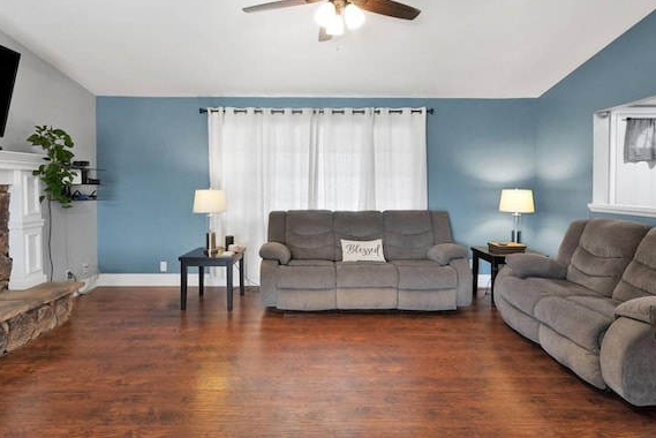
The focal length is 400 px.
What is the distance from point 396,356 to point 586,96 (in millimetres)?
3151

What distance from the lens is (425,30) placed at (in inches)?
135

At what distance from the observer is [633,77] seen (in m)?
3.23

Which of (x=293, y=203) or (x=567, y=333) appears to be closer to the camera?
(x=567, y=333)

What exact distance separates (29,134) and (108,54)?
3.48ft

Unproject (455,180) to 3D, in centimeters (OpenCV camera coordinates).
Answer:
(158, -48, 487)

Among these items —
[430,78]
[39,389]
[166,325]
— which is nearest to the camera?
[39,389]

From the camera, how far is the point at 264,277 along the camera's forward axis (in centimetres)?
379

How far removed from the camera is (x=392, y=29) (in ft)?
11.3

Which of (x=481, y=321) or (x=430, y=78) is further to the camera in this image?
(x=430, y=78)

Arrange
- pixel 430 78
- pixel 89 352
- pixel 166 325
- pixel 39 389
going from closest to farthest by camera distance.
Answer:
pixel 39 389, pixel 89 352, pixel 166 325, pixel 430 78

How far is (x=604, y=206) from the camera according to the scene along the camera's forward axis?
351 cm

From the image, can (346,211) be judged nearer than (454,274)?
No

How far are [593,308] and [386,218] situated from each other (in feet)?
7.57

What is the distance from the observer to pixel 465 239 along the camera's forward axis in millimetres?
4912

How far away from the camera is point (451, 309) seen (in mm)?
3796

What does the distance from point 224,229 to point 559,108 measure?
160 inches

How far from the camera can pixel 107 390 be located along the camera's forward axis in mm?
2393

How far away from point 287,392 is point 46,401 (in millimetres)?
1341

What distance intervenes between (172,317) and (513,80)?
4276 millimetres

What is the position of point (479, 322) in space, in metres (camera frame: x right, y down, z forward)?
(1.37, 0.93, 3.58)

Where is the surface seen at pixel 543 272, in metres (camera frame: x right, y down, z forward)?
(1.82, 0.45, 3.32)

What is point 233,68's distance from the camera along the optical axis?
13.6 feet
